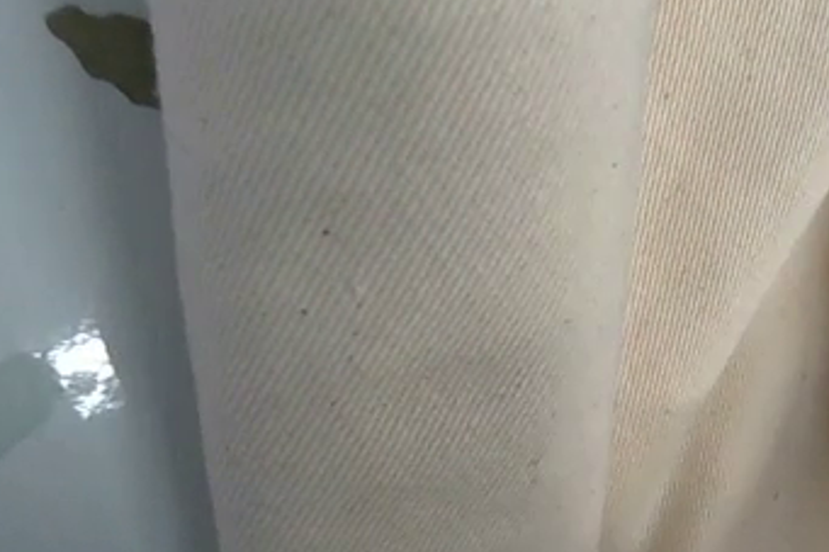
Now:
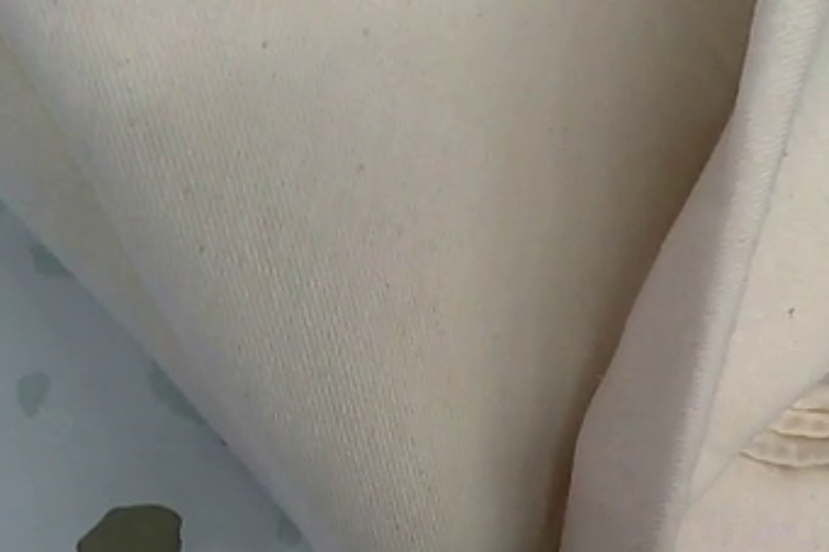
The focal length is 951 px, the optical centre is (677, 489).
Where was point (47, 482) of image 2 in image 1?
out of view
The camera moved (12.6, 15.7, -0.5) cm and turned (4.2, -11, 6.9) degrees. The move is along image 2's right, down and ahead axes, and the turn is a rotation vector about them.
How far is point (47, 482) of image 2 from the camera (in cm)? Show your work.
Match in image 1: out of view, so can't triangulate
Depth by eye ≈ 17.7 cm
